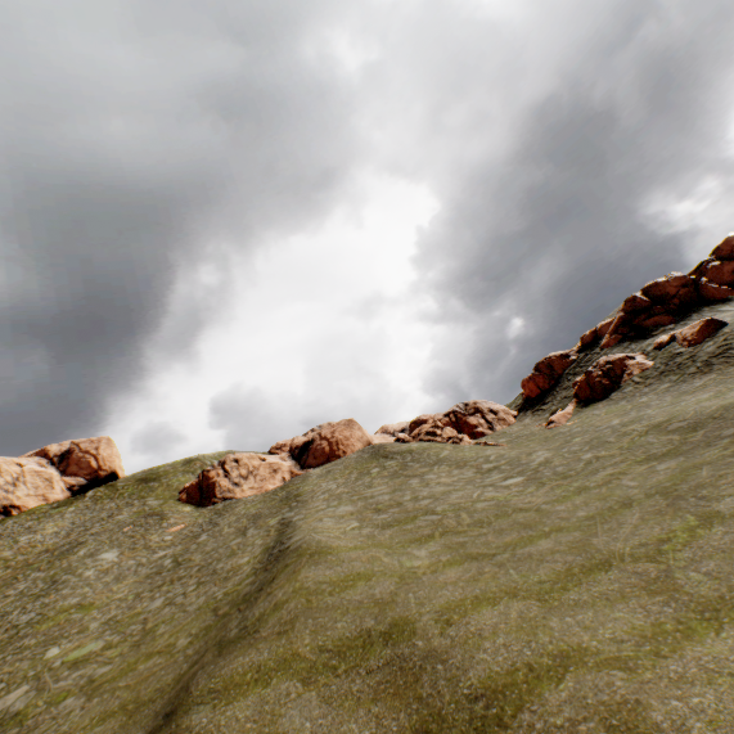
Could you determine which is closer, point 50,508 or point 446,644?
point 446,644

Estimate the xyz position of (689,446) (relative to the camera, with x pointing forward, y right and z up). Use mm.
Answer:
(17007, 13159, -3275)

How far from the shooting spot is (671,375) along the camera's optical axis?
2954cm

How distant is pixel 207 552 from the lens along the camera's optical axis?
28924 mm

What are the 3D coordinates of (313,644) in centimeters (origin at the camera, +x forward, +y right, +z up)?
(1113, -146, -746)

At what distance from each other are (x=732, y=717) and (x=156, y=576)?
30.8 meters

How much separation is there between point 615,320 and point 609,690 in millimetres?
43365

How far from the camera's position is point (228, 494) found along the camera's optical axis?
47210 millimetres

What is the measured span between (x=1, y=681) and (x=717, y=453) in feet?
105

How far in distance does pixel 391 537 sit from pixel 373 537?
0.89m

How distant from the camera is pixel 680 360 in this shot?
3025 centimetres

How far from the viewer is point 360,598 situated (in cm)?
1285

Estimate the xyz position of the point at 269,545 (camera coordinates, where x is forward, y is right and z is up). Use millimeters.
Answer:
(23413, -5557, -10156)

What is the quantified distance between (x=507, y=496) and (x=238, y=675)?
13.9 metres

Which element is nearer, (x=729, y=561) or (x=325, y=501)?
(x=729, y=561)

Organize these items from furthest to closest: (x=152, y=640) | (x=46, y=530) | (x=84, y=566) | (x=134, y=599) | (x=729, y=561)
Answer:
(x=46, y=530), (x=84, y=566), (x=134, y=599), (x=152, y=640), (x=729, y=561)

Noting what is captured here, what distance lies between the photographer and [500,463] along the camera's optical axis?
90.3 feet

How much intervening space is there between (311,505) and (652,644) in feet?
77.5

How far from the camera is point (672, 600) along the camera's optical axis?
882cm

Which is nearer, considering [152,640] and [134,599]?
[152,640]

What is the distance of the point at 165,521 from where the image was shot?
4233 centimetres

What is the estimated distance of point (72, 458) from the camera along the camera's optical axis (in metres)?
69.3

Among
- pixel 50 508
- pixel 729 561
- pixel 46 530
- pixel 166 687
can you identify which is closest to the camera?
pixel 729 561
